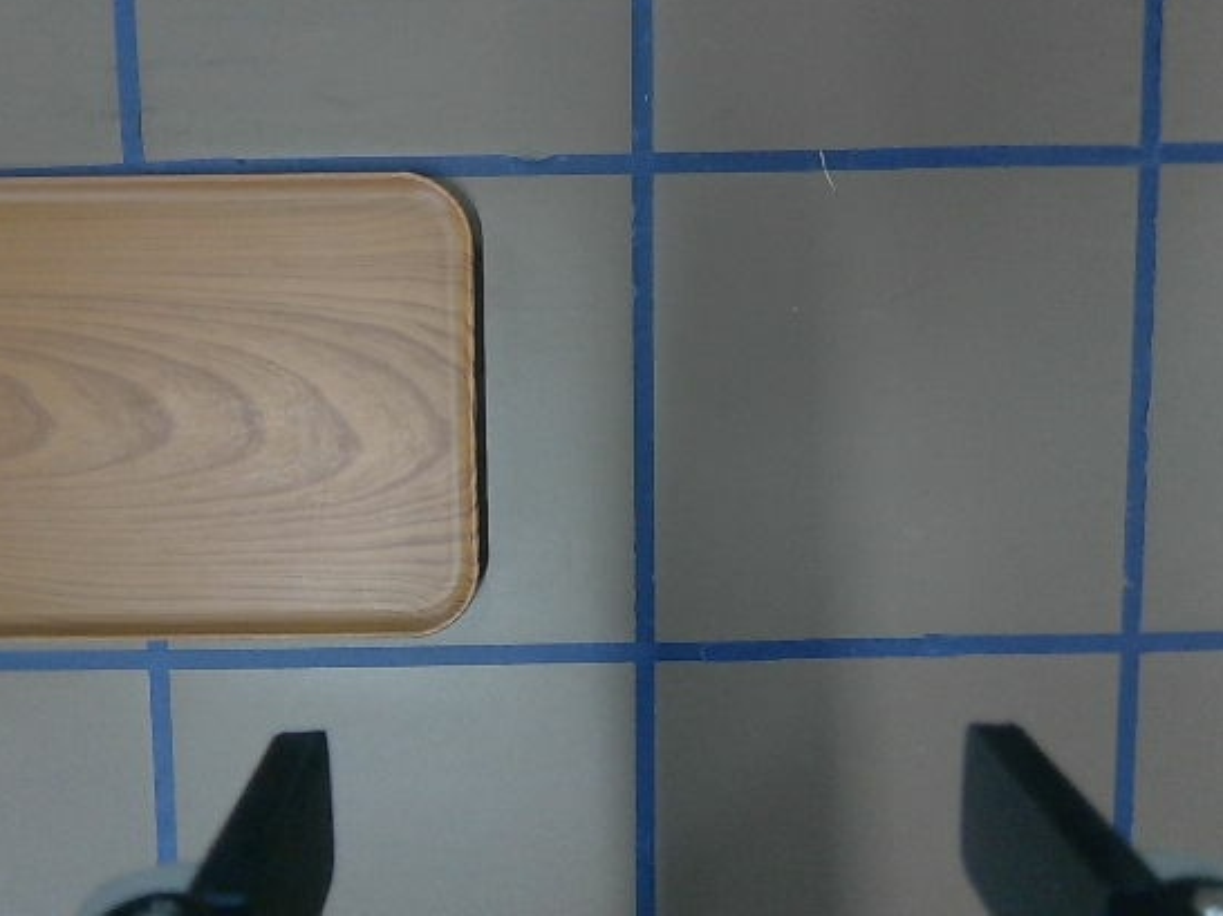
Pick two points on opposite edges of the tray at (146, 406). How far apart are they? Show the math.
Actual size ≈ 22.4 cm
Edge pixels: (156, 176), (160, 633)
Size in the image = sqrt((160 - 156)^2 + (633 - 176)^2) = 457 px
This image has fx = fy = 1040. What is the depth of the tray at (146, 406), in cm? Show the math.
Depth = focal length * actual size / size in the image = 1040 * 22.4 / 457 = 51.0 cm
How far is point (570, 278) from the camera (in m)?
0.502
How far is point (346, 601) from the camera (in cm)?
51.5
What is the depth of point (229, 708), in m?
0.521
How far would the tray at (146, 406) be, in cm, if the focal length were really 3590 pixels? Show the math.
Depth = focal length * actual size / size in the image = 3590 * 22.4 / 457 = 176.0 cm
